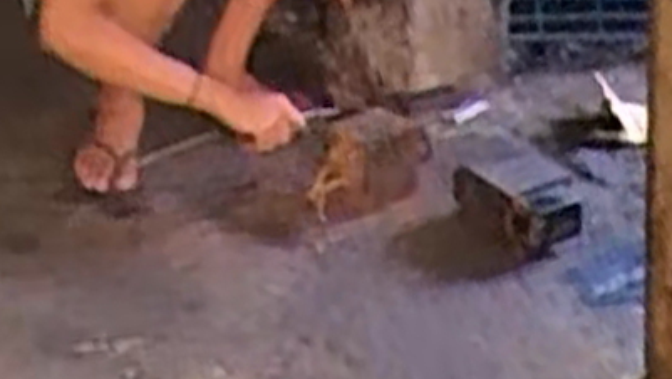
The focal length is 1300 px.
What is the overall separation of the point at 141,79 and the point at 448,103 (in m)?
0.549

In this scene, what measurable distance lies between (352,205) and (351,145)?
88 mm

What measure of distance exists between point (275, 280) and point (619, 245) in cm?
47.4

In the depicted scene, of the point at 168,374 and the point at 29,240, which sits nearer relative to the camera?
the point at 168,374

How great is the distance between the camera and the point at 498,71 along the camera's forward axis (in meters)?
2.292

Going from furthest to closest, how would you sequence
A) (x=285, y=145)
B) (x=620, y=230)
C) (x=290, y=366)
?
(x=285, y=145) → (x=620, y=230) → (x=290, y=366)

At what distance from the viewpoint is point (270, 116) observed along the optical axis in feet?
6.163

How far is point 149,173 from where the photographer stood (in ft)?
6.635

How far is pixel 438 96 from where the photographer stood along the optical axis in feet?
7.150

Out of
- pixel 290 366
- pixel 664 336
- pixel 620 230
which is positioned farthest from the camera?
pixel 620 230

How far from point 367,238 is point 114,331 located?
1.401 feet

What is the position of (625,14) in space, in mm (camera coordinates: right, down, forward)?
(530, -320, 2351)

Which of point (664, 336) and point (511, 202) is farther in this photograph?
point (511, 202)

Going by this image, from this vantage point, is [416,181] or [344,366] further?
[416,181]

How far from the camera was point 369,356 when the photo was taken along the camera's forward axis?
154.7 centimetres

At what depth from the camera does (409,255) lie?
1.872 metres

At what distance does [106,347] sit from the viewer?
158.3 cm

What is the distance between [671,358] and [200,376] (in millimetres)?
535

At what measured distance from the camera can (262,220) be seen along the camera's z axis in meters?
1.971

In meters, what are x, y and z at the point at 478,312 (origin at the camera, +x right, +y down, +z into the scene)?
(0.174, 0.150, 1.584)

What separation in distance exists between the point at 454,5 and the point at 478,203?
1.752ft

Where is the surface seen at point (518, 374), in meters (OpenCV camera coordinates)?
(0.222, 0.225, 1.577)

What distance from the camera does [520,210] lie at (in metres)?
1.819
